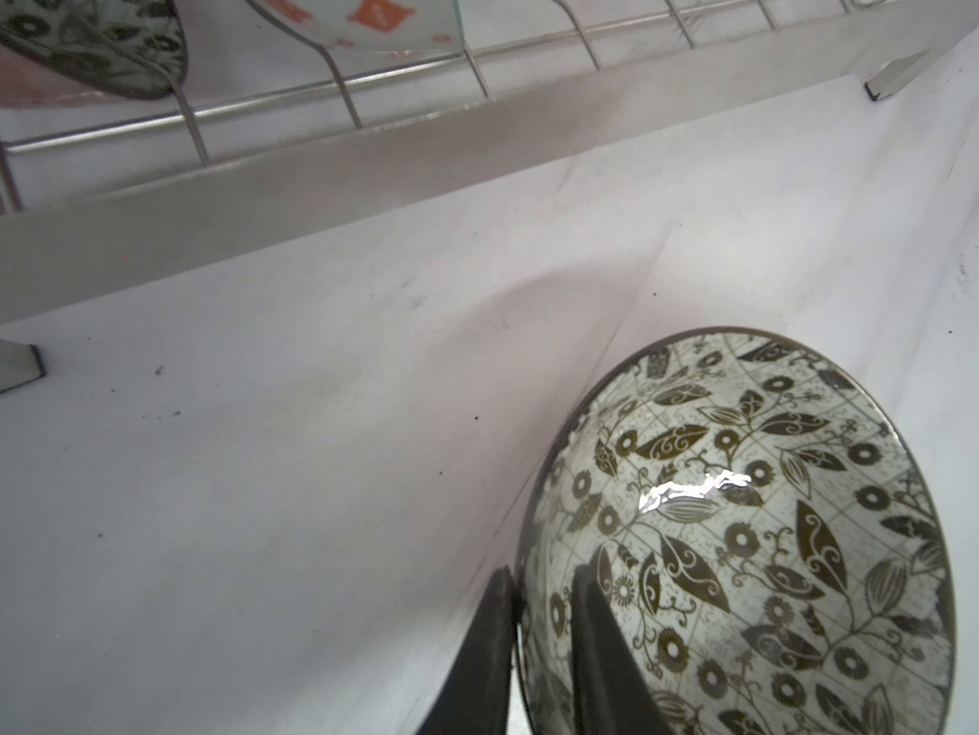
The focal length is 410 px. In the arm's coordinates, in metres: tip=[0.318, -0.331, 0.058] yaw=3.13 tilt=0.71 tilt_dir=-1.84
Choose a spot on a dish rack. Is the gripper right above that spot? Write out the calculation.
Dish rack: at (723, 54)
Spot straight below the gripper: (541, 595)
Gap right in the picture ≈ 0.048 m
Gap up in the picture ≈ 0.129 m
Picture right, in the arm's axes = (cos(yaw), sin(yaw)) = (cos(3.13), sin(3.13)) = (-1.000, 0.012)
Picture up, in the arm's axes = (-sin(yaw), cos(yaw)) = (-0.012, -1.000)
Move = gap right * picture right + gap up * picture up = 0.048 * (-1.000, 0.012) + 0.129 * (-0.012, -1.000) = (-0.050, -0.128) m
Target = tip + move = (0.318, -0.331) + (-0.050, -0.128) = (0.268, -0.459) m
Length of the move = sqrt((-0.050)^2 + (-0.128)^2) = 0.137 m
Lined up (within 0.02 m)? 0.137 >= 0.02, so no
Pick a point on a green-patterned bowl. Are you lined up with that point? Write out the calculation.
Green-patterned bowl: at (731, 488)
Spot straight below the gripper: (541, 595)
Gap right in the picture ≈ 0.076 m
Gap up in the picture ≈ 0.018 m
Picture right, in the arm's axes = (cos(yaw), sin(yaw)) = (cos(3.13), sin(3.13)) = (-1.000, 0.012)
Picture up, in the arm's axes = (-sin(yaw), cos(yaw)) = (-0.012, -1.000)
Move = gap right * picture right + gap up * picture up = 0.076 * (-1.000, 0.012) + 0.018 * (-0.012, -1.000) = (-0.076, -0.017) m
Target = tip + move = (0.318, -0.331) + (-0.076, -0.017) = (0.242, -0.348) m
Length of the move = sqrt((-0.076)^2 + (-0.017)^2) = 0.078 m
Lined up (within 0.02 m)? 0.078 >= 0.02, so no
